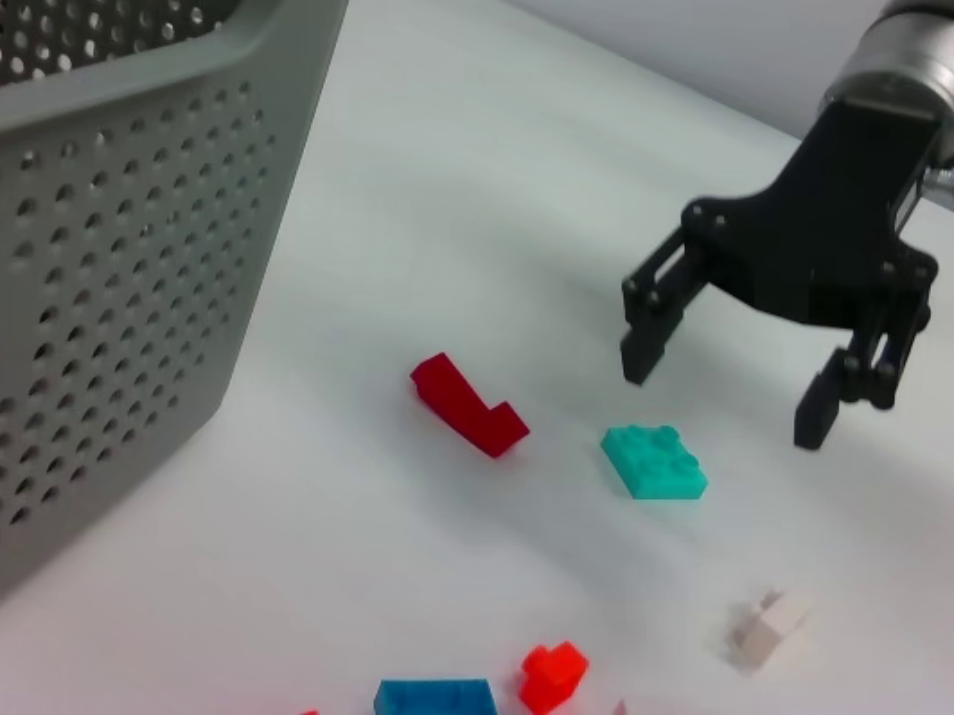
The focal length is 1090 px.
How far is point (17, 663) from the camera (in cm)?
28.5
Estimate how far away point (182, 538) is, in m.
0.34
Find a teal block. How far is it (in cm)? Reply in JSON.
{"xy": [656, 460], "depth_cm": 43.0}
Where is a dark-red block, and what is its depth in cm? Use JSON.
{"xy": [468, 405], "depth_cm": 42.1}
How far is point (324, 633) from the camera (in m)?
0.32
